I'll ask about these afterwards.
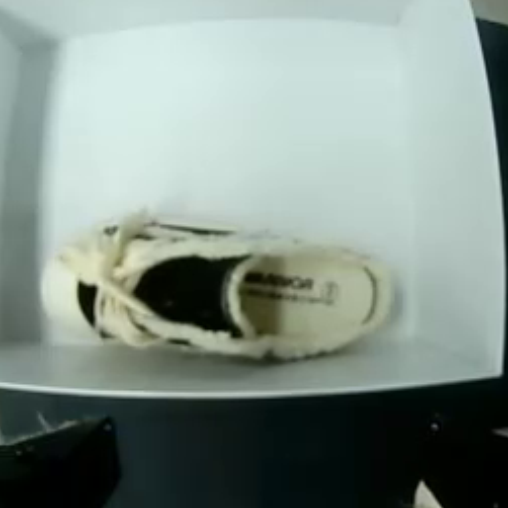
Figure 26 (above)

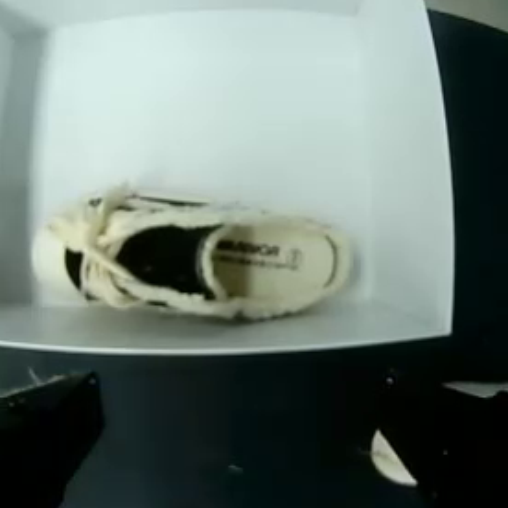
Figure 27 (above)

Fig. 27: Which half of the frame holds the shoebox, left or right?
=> left
